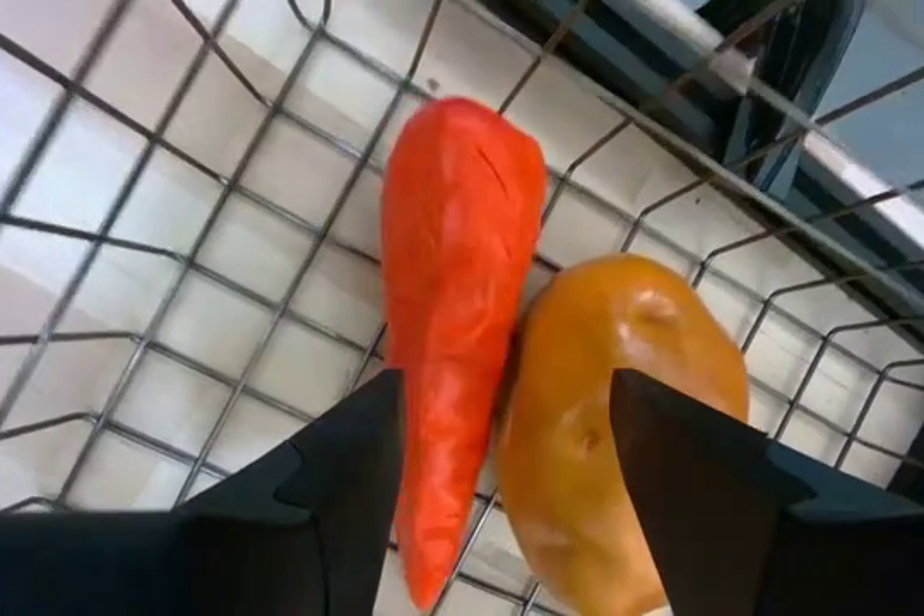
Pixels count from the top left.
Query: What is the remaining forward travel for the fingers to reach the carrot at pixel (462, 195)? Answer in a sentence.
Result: The fingertips would come level with the carrot at pixel (462, 195) after a forward move of 45 millimetres.
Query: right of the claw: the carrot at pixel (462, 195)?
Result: no
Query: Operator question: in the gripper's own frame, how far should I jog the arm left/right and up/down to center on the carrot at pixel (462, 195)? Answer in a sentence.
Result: To center the carrot at pixel (462, 195) on the tool axis, the gripper moves 13 millimetres to the left and 32 millimetres up.
